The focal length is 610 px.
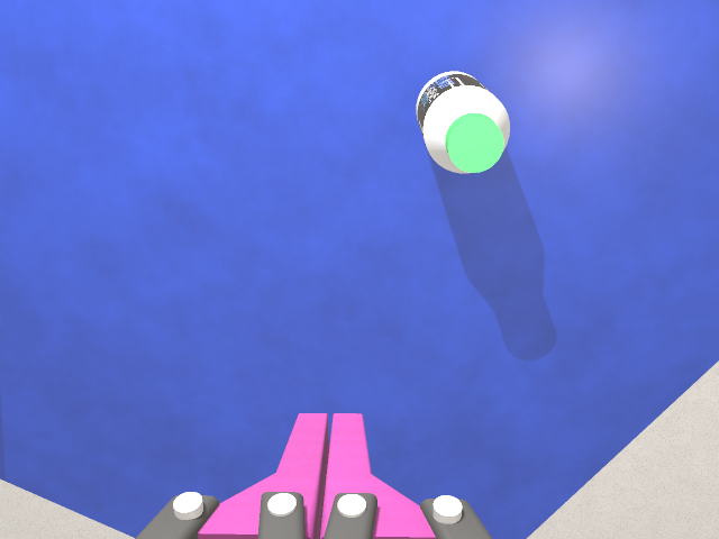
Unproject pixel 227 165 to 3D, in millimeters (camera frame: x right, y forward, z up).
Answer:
(-97, 445, 76)

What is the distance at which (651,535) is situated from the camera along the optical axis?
1875 mm

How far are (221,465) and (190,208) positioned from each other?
0.253 m

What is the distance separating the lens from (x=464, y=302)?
48.9cm

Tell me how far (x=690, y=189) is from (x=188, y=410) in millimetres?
446

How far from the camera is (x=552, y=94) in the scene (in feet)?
1.377

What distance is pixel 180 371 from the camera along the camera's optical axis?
0.523 metres

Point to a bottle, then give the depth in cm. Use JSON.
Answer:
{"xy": [462, 122], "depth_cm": 32.2}

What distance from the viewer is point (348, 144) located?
0.437 m

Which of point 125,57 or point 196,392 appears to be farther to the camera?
point 196,392

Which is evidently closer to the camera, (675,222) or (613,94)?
(613,94)

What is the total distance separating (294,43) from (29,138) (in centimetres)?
20.5

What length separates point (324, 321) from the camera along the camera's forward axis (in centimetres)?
49.9

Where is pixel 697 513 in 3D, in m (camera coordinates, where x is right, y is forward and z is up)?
(1.018, 1.834, -0.736)

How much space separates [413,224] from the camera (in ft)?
1.515

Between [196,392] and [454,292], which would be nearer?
[454,292]

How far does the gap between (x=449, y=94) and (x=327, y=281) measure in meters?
0.191

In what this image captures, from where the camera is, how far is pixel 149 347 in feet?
1.684
